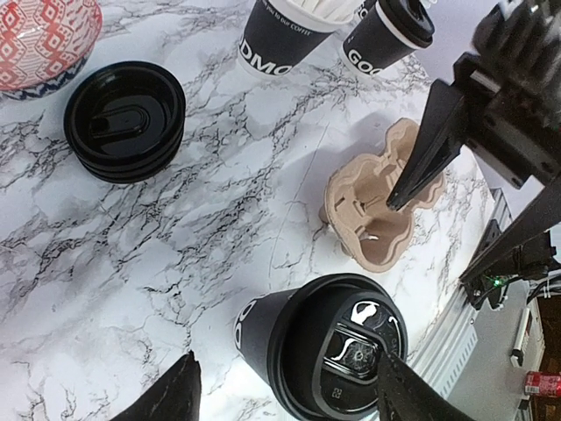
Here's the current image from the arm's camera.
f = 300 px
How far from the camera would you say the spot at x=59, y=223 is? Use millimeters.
179 millimeters.

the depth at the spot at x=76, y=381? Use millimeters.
159 millimeters.

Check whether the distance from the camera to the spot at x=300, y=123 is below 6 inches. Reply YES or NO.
NO.

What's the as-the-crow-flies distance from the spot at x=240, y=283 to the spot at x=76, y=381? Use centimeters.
15.8 centimeters.

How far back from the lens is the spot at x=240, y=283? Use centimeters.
23.9 centimeters.

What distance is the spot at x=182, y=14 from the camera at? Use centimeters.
26.6 centimeters.

